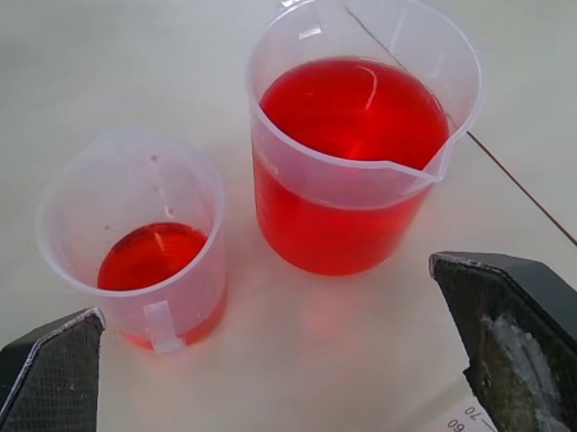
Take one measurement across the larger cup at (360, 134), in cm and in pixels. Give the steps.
Actual size ≈ 9.4 cm
Endpoints: (247, 75), (443, 178)
Size in the image = √((443 − 247)² + (178 − 75)²) = 221 px
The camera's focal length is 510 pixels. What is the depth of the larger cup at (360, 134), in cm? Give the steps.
Distance from the camera = focal length × actual size / size in the image = 510 × 9.4 / 221 = 21.7 cm
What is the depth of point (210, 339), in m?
0.262
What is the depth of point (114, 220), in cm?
25.1
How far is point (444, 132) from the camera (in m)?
0.218
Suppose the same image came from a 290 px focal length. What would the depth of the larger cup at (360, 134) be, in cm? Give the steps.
Distance from the camera = focal length × actual size / size in the image = 290 × 9.4 / 221 = 12.3 cm
